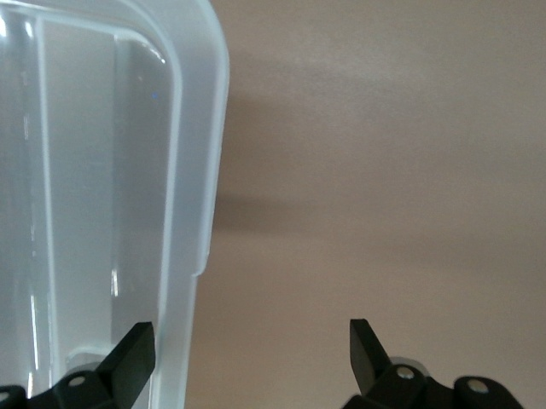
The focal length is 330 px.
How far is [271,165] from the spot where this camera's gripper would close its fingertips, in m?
0.168

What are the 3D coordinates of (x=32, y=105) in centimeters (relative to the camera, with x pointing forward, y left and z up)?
(22.9, 17.0, 7.1)

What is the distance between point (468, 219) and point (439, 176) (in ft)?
0.185

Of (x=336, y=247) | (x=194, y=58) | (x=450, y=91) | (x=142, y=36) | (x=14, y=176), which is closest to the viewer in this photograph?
(x=194, y=58)

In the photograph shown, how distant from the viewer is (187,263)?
15.9 centimetres

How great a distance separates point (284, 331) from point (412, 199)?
0.636 ft

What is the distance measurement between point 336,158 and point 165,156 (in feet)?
0.489

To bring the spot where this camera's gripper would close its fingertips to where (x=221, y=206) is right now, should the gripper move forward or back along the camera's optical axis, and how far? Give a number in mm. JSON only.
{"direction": "forward", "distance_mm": 150}

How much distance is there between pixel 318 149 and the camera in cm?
29.7

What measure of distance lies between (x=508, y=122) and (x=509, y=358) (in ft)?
0.900

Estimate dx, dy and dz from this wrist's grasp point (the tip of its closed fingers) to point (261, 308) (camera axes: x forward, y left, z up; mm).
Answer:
(189, 4, -50)

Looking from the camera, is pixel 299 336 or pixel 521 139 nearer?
pixel 521 139

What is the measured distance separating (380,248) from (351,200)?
0.199ft

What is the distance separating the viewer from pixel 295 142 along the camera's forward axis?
0.968 feet

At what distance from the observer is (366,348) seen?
0.402ft

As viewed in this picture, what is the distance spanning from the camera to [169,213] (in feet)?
0.540

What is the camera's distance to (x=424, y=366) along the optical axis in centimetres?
38.2

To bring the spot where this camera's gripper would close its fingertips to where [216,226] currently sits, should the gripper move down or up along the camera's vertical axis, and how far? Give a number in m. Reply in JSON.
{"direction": "up", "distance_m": 0.040}

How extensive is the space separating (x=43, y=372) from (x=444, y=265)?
0.386 metres

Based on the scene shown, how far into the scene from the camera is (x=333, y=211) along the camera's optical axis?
317mm

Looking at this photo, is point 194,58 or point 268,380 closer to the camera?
point 194,58

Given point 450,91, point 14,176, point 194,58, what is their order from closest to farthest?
point 194,58 → point 14,176 → point 450,91

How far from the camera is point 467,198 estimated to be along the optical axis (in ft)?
1.034

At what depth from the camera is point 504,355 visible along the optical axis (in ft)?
1.242

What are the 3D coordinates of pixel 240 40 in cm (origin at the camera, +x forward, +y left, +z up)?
(26.6, 2.8, 13.4)

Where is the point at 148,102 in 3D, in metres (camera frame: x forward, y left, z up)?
(0.228, 0.088, 0.072)

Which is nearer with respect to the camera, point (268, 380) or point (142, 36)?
point (142, 36)
